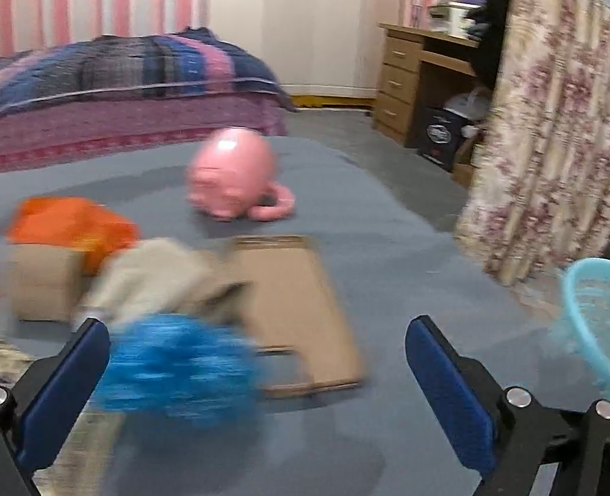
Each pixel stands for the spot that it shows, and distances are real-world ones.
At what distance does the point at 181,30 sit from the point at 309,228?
9.681 ft

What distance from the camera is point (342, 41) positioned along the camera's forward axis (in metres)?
2.481

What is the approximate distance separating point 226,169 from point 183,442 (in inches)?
9.07

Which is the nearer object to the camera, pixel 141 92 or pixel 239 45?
pixel 141 92

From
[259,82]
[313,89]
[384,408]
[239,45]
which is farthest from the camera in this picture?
[313,89]

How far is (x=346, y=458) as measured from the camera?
0.570 ft

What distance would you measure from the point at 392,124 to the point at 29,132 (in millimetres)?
2029

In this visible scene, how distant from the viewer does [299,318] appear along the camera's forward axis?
0.251 m

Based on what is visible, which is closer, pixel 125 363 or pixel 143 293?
pixel 125 363

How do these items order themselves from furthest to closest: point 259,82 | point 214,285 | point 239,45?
point 239,45 > point 259,82 > point 214,285

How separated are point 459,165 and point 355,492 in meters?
1.906

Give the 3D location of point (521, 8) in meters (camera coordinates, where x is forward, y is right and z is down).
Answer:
(0.614, 0.549, -0.544)

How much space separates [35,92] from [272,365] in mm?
1209

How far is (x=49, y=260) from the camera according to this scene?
0.204 m

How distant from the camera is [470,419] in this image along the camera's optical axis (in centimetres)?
7.3

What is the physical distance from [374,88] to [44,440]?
314.4 centimetres

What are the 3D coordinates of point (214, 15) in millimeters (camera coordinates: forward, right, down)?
(2037, -572, -1564)

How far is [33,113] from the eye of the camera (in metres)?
0.864

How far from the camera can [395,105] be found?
2.157 m

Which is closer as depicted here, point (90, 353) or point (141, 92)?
point (90, 353)

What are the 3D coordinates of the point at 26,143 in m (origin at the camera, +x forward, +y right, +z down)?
(0.904, -0.908, -0.334)

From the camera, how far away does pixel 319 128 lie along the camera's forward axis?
89.74 inches

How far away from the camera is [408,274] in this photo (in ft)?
1.001
